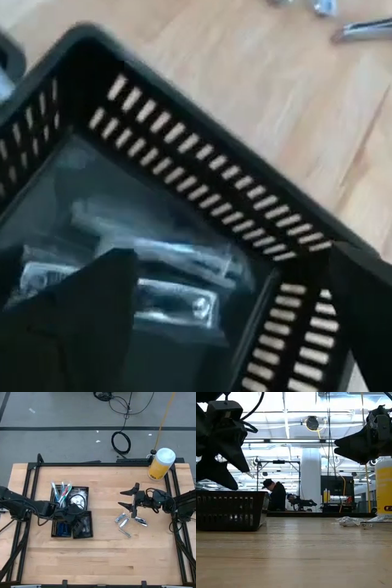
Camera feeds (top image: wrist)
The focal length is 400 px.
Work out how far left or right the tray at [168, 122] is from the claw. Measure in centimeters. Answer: Left by 2.0 cm.
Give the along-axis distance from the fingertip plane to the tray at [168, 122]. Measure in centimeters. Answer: 4.9 cm.
